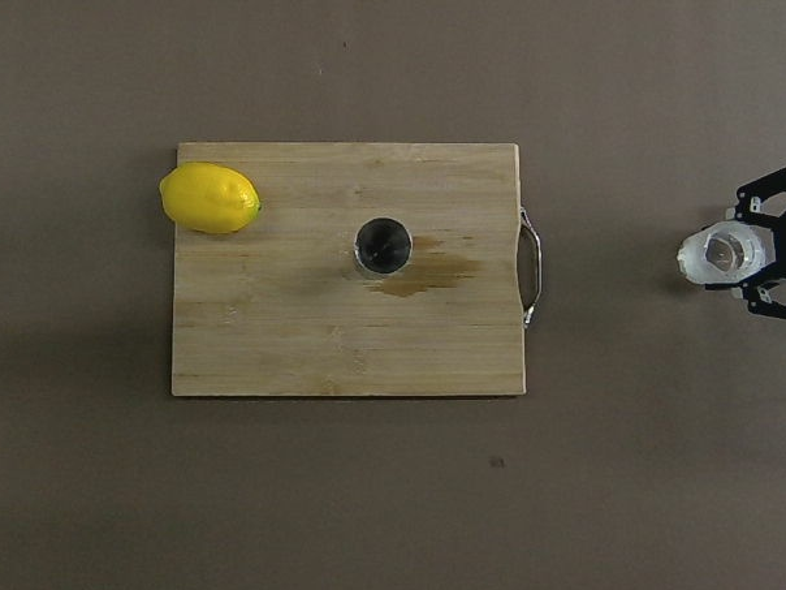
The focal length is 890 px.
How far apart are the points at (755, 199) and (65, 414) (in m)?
0.684
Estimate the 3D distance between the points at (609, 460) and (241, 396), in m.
0.357
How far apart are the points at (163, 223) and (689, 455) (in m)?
0.553
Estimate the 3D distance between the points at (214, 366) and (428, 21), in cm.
40.4
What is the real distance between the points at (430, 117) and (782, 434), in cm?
45.6
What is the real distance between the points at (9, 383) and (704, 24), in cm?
77.8
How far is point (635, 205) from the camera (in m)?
0.888
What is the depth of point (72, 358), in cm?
85.7
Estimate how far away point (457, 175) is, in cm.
86.7
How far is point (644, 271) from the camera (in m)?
0.881
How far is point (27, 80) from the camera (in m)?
0.896
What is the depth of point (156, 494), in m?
0.846
